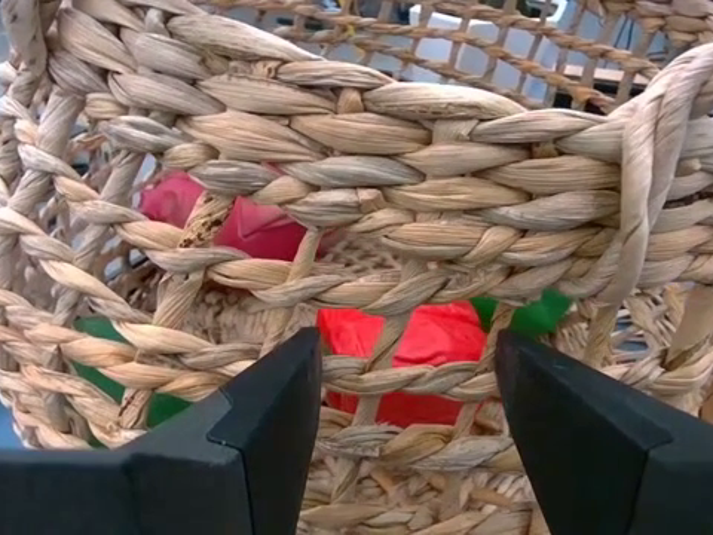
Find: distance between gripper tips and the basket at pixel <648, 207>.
6 centimeters
